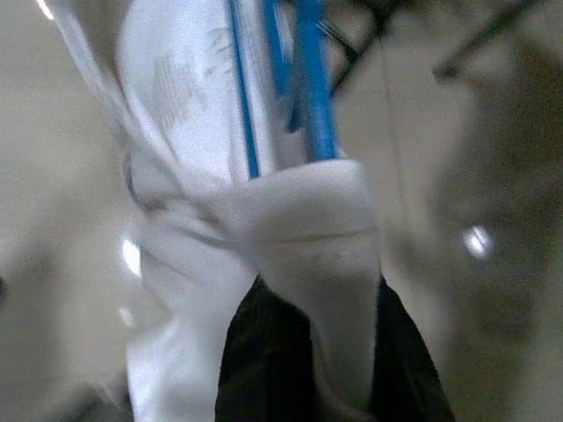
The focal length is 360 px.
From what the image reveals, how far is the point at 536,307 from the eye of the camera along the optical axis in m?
0.93

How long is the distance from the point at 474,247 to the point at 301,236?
3.292ft

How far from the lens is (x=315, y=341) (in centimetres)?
6.4

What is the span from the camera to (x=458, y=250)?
36.18 inches

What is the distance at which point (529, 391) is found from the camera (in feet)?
2.89

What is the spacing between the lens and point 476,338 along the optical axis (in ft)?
2.89

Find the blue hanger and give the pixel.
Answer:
(311, 79)

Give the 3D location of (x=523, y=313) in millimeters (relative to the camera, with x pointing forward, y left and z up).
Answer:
(922, -620, -274)

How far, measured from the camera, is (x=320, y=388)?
63 mm

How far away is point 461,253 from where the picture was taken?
918mm

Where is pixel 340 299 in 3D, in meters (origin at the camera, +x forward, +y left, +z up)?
(0.061, -0.010, -0.016)

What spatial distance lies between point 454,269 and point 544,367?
0.33 meters

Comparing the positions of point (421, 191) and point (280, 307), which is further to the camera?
point (421, 191)

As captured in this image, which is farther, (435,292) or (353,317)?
(435,292)

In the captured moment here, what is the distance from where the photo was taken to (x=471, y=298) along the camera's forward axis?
90.0 centimetres

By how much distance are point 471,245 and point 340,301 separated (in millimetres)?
996

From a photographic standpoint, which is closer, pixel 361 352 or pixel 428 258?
pixel 361 352

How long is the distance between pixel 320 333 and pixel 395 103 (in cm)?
99.9
